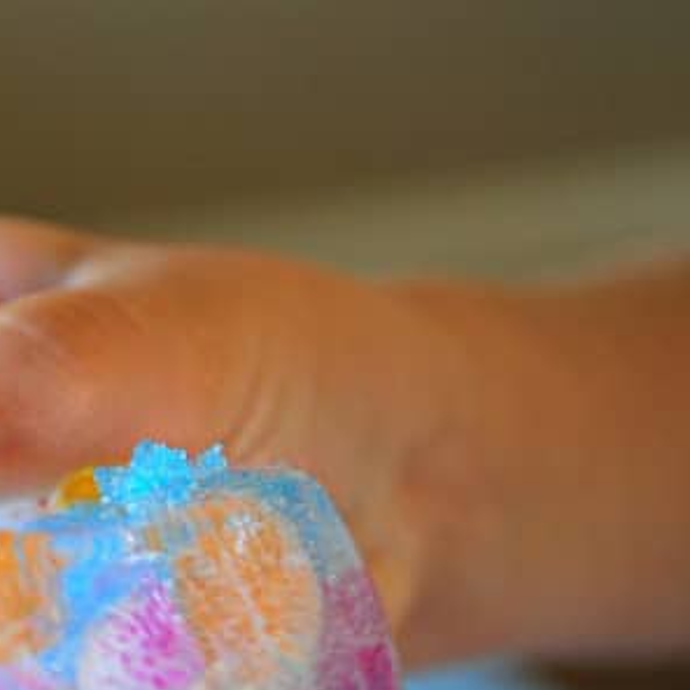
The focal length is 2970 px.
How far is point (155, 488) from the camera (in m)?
0.25
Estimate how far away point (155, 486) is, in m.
0.25
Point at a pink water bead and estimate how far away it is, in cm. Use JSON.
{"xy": [355, 672], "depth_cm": 24.6}
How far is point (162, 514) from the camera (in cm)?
24.3
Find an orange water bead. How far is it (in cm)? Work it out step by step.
Pixel: (248, 588)
Endpoints: (220, 495), (273, 672)
Span in the image = √((273 − 220)² + (672 − 495)²) = 185 px
True span ≈ 1.5 cm
Depth = focal length × true span ÷ span in the image = 2970 × 1.5 ÷ 185 = 24.1 cm
